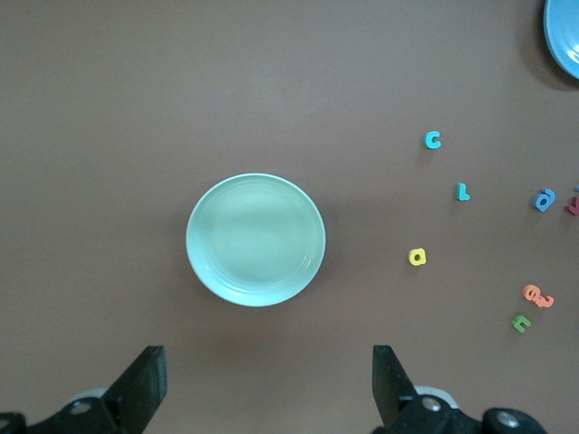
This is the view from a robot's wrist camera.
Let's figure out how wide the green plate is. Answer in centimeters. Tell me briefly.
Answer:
Looks like 19.9 cm.
